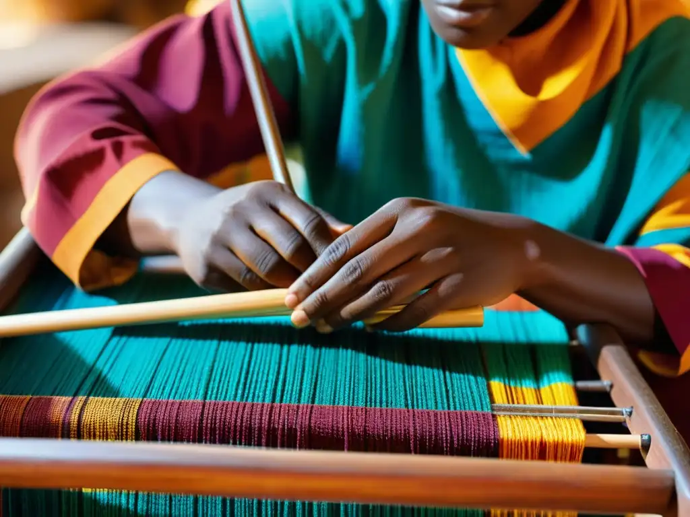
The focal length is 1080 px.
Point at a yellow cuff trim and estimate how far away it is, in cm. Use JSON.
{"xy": [98, 222], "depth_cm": 79.6}
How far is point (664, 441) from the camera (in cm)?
62.3
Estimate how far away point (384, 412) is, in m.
0.674
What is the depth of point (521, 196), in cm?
87.6
